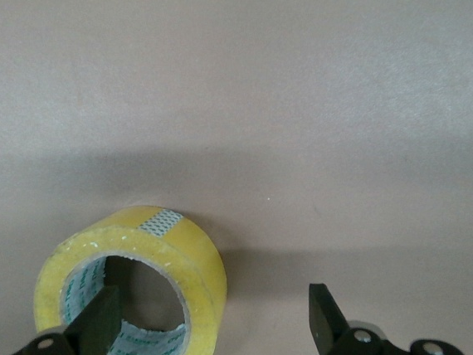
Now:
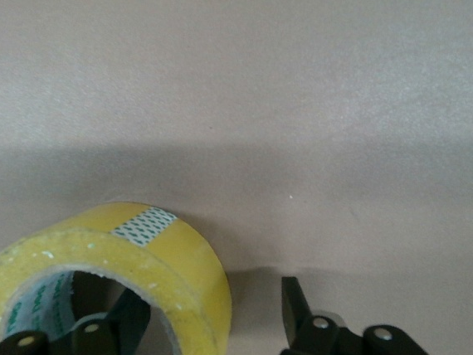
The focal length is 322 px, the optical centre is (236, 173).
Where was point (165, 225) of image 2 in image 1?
[174, 222]
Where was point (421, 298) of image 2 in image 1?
[370, 272]
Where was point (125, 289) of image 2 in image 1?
[148, 268]
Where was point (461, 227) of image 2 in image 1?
[397, 218]
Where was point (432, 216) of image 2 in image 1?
[375, 211]
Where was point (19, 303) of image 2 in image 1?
[73, 280]
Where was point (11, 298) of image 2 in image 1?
[68, 276]
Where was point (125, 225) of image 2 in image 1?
[146, 222]
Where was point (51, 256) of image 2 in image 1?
[96, 246]
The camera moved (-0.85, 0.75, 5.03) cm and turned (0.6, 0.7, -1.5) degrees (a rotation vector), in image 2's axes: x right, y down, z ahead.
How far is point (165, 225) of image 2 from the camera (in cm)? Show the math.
Same point in image 1: (174, 222)
Lens distortion: small
With the camera's turn undone = (174, 222) rotated by (-0.6, -0.7, 1.5) degrees = (168, 224)
Shift in x = 168 - 165 = 3 px, too small to triangulate
Depth ≈ 14.7 cm
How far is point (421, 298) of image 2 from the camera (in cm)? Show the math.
Same point in image 1: (370, 272)
Lens distortion: small
With the camera's turn undone = (370, 272) rotated by (-0.6, -0.7, 1.5) degrees = (363, 279)
Shift in x = 363 - 421 = -58 px
Pixels from centre = 363 - 236 = 127 px
Depth = (focal length * move right - pixels from centre * move ahead) / shift = (322 * (-0.85) - 127 * 5.03) / (-58) = (-273.7 - 638.81) / (-58) = -912.51 / (-58) = 15.7 cm
